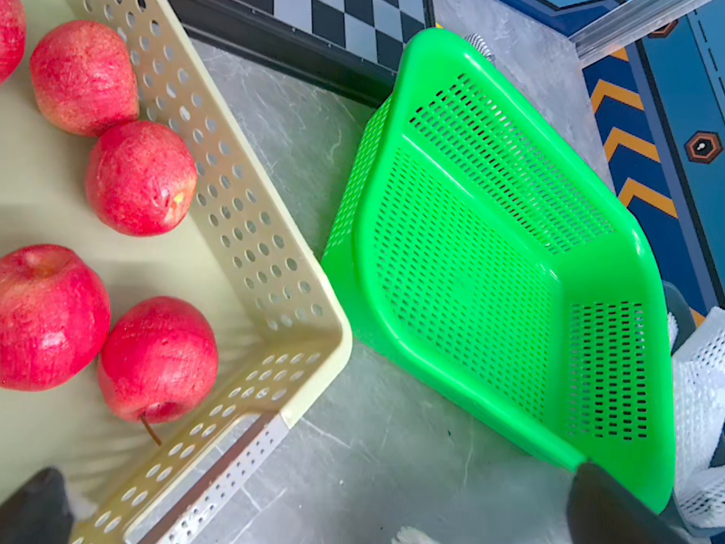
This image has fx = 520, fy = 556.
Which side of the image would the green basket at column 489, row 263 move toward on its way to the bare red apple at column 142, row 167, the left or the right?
left
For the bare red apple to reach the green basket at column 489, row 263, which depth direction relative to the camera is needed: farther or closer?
farther
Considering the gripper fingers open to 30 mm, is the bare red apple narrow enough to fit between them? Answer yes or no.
no
